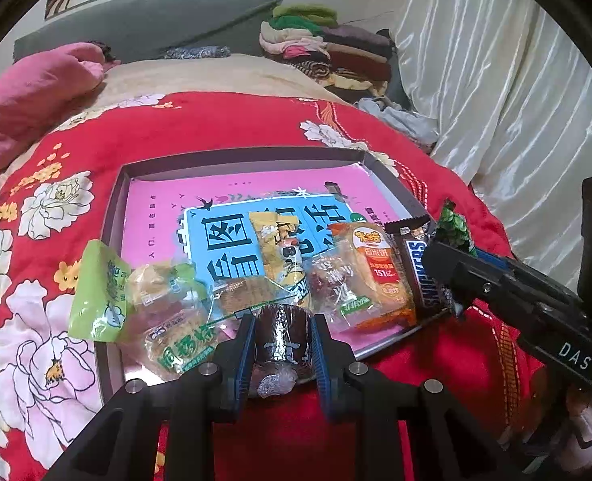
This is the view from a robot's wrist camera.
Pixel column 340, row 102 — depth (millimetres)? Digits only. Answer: 679
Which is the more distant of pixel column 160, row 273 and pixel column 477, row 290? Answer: pixel column 160, row 273
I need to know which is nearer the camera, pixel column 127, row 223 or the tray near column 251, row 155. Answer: pixel column 127, row 223
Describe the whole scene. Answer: A dark-rimmed tray with a pink and blue printed bottom sits on a red floral bedspread and holds several packaged snacks. Black robot grippers reach in from the bottom and the right, and the one on the right is holding a shiny wrapped item. Behind the tray are a pink pillow, a stack of folded clothes and a pale, shiny curtain.
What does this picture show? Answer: A black robot gripper reaches into a tray of packaged snacks on a bed with a red floral cover, while a second black arm on the right holds a shiny green and dark item.
